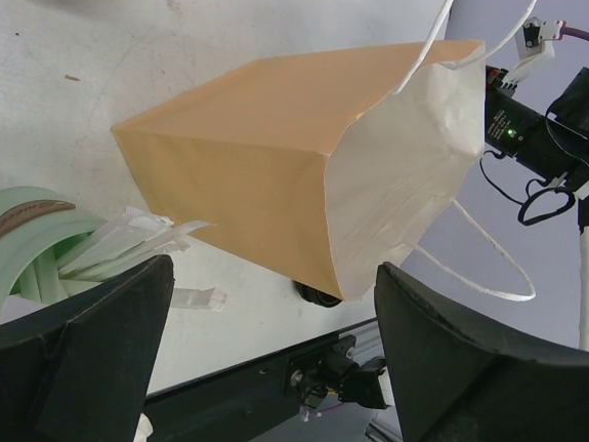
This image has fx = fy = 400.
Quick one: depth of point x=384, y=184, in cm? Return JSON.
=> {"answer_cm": 38.6}
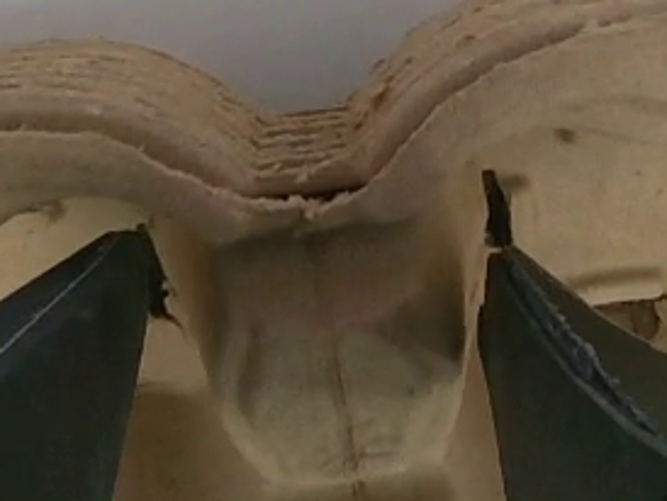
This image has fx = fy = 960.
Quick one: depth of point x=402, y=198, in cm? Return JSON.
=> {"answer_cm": 12.4}
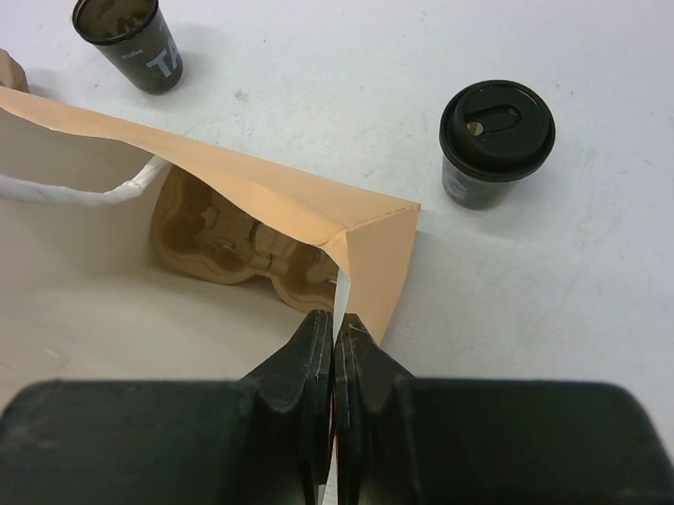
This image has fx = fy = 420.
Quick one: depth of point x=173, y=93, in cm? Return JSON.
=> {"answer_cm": 49.8}
